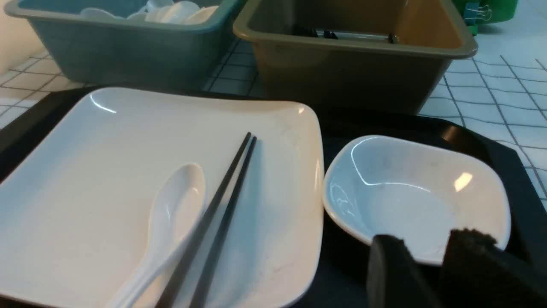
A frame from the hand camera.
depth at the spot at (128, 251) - 11 inches
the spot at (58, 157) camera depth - 13 inches
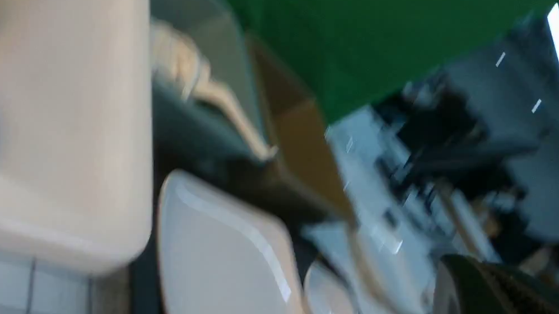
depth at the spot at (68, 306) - 13 inches
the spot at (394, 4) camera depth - 31 inches
